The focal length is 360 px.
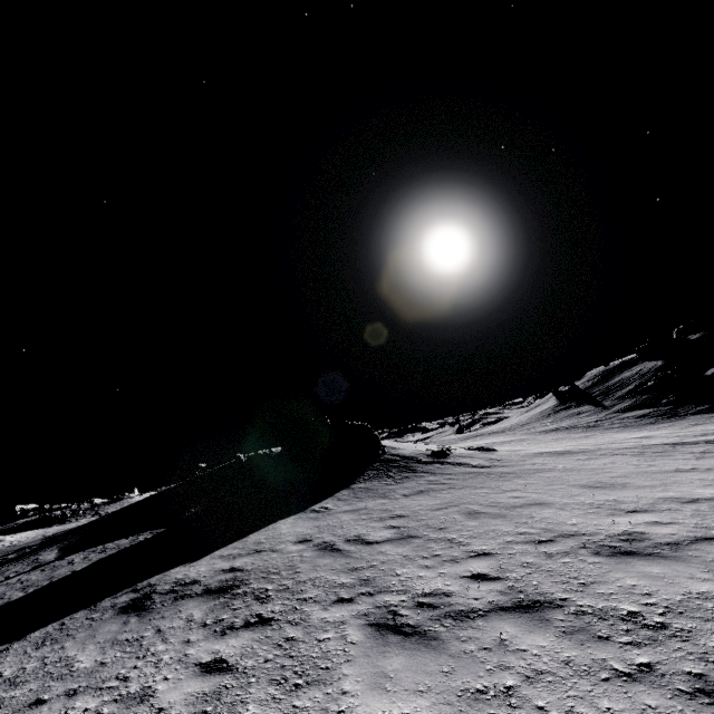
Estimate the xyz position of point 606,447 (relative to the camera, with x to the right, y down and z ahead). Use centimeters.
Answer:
(1563, 570, 2238)

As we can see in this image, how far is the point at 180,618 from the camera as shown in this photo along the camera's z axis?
6.40m

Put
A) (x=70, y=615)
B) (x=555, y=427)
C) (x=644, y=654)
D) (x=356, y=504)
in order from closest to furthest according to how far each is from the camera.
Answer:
(x=644, y=654) → (x=70, y=615) → (x=356, y=504) → (x=555, y=427)

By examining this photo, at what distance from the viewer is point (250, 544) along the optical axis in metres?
10.3

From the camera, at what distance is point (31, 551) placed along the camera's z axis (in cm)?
1814

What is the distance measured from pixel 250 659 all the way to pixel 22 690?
343cm

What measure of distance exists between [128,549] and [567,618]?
14.5m

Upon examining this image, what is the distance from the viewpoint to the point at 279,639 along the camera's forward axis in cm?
498

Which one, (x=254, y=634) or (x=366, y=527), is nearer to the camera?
(x=254, y=634)

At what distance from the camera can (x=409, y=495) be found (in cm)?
1347

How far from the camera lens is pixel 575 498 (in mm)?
9992

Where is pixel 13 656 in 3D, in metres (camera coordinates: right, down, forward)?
(-6.04, 5.27, 6.28)

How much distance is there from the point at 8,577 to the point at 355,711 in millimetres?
16424

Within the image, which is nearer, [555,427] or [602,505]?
[602,505]

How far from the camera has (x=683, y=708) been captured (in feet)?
9.54

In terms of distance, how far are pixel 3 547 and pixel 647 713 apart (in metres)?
42.3

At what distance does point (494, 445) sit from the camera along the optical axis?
1339 inches

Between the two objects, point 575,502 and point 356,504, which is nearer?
point 575,502

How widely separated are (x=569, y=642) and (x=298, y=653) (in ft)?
10.6

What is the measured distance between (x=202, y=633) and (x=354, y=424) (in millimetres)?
17422

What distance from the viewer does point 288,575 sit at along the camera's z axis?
7453mm

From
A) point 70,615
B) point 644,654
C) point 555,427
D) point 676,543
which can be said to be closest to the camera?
point 644,654

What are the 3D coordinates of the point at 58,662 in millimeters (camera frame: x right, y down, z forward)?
(-4751, 4858, 5684)
